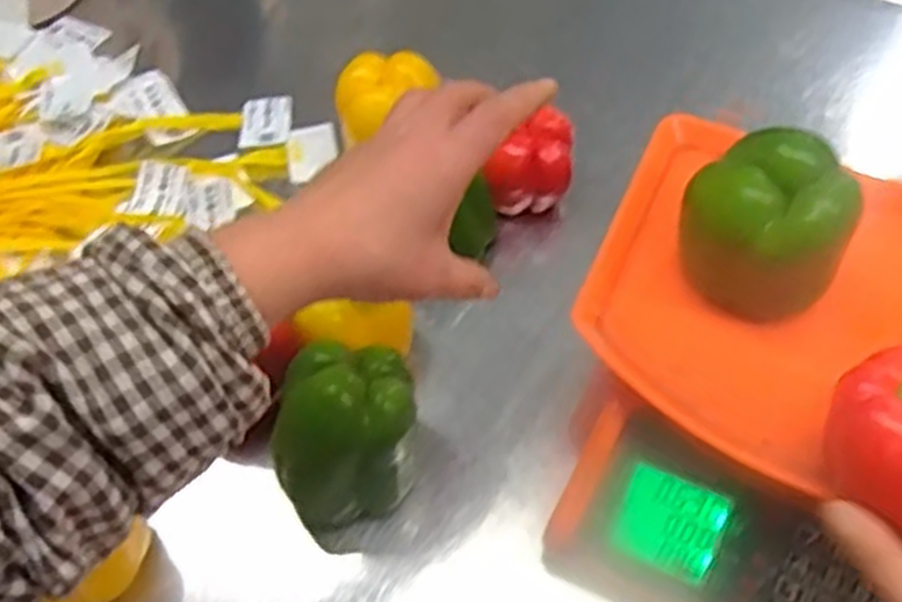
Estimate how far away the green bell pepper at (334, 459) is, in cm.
53.1
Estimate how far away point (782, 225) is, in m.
0.443
